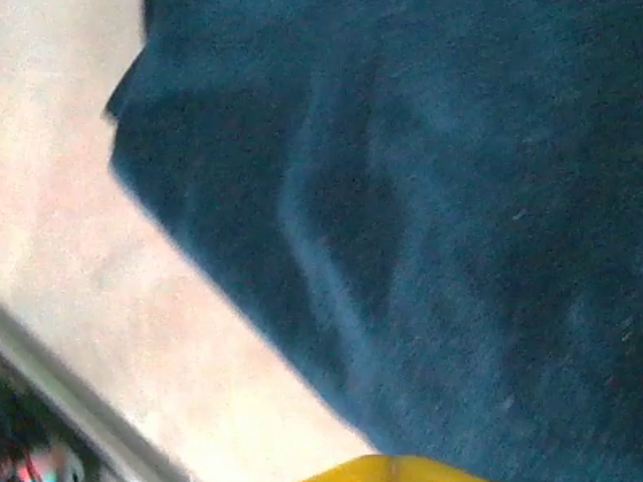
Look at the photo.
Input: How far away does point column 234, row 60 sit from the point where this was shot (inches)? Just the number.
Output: 7.6
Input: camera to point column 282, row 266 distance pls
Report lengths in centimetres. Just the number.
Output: 19.2
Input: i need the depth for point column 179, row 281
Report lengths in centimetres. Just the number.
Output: 28.8
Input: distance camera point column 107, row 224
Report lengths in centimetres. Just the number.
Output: 31.9
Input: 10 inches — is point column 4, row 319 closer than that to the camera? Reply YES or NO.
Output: NO
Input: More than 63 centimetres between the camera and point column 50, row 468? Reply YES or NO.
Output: NO
